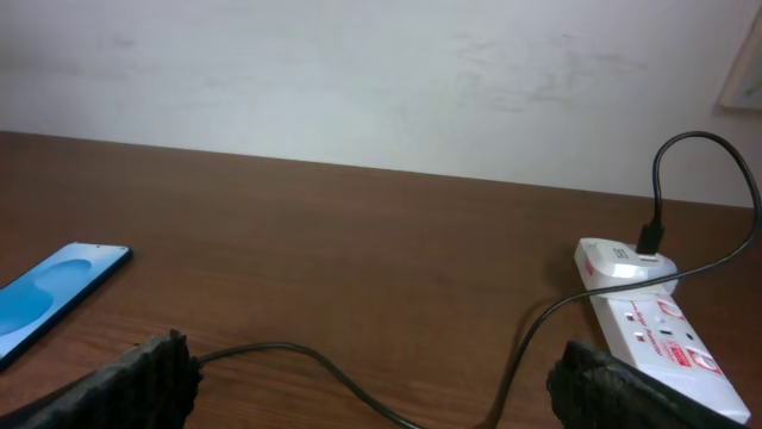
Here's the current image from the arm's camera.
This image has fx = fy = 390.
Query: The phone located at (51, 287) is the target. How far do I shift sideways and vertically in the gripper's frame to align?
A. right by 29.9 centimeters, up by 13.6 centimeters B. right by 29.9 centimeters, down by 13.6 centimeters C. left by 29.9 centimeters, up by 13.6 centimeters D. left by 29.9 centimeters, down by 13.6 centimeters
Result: D
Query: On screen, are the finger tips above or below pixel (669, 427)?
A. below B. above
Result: B
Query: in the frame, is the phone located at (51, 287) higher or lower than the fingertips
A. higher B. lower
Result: A
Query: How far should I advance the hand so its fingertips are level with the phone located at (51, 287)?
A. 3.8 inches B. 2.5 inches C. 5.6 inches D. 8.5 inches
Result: D
